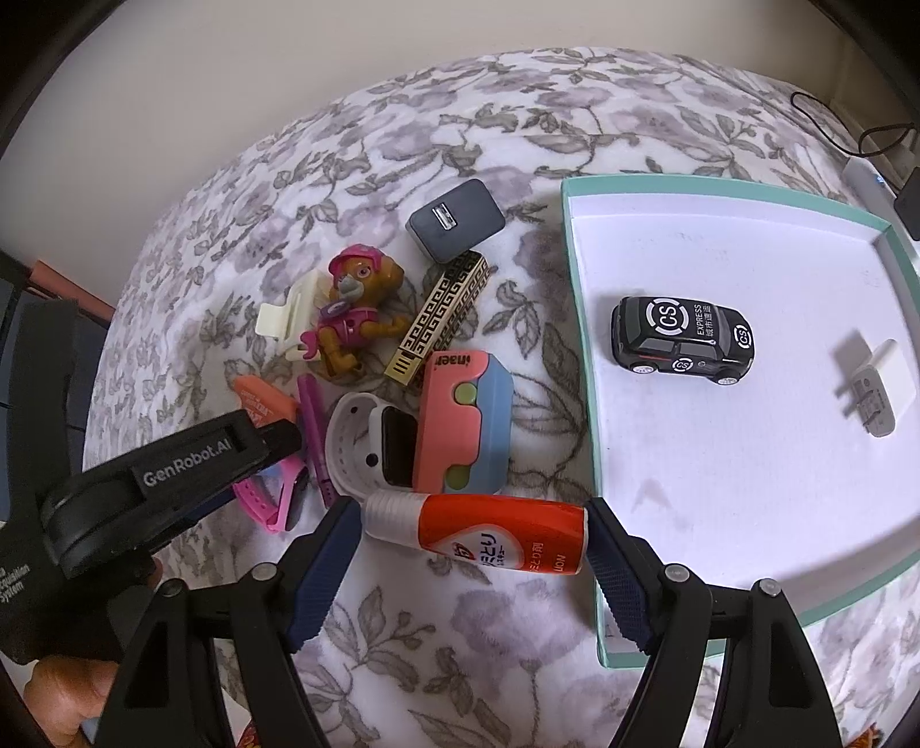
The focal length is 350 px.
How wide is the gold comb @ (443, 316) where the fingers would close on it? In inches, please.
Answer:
0.8
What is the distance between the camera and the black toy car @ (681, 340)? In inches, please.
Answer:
4.7
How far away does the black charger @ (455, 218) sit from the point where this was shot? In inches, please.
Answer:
6.0
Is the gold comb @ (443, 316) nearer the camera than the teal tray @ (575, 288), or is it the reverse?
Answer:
teal tray
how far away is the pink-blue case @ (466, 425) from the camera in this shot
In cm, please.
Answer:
14.9
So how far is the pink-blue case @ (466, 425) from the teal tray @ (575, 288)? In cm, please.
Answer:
7.4
